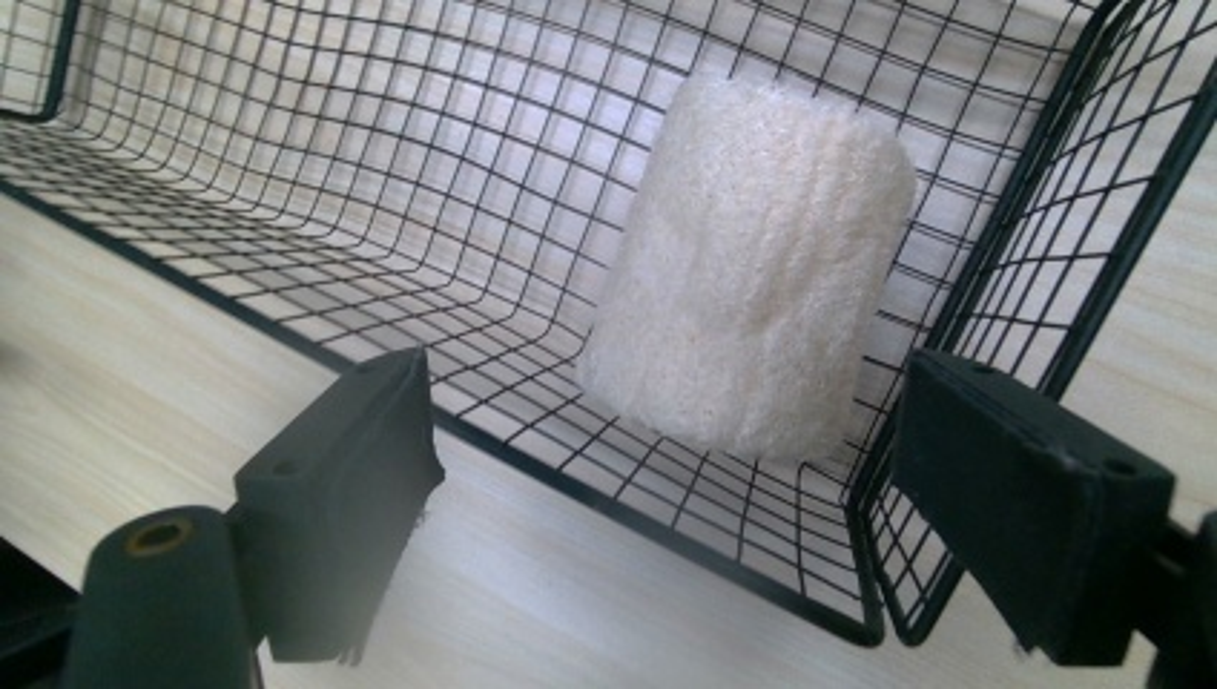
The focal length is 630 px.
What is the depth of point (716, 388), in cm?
12.8
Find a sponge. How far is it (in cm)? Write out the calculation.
Position in the image: (721, 357)
Opposite edges: (697, 442), (800, 96)
Apparent size = √((800 - 697)² + (442 - 96)²) = 361 px
Physical size ≈ 7.4 cm
Distance from the camera = focal length × physical size / apparent size = 630 × 7.4 / 361 = 12.9 cm
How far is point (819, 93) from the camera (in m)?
0.18
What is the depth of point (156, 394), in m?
0.27
